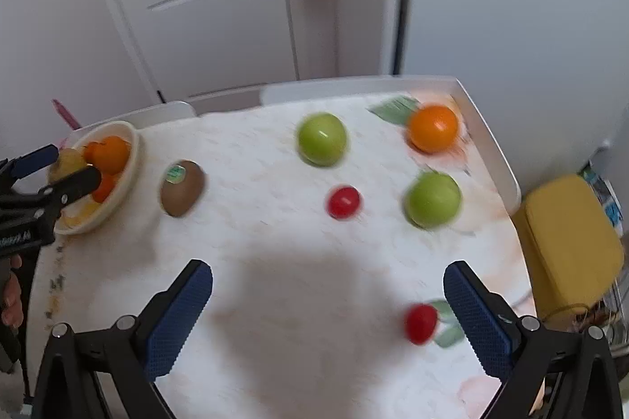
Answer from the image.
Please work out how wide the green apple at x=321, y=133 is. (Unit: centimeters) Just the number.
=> 5.1
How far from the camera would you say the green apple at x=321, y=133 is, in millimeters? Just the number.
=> 267
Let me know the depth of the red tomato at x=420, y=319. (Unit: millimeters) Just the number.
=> 181
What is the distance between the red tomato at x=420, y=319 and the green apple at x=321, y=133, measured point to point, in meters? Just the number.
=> 0.190
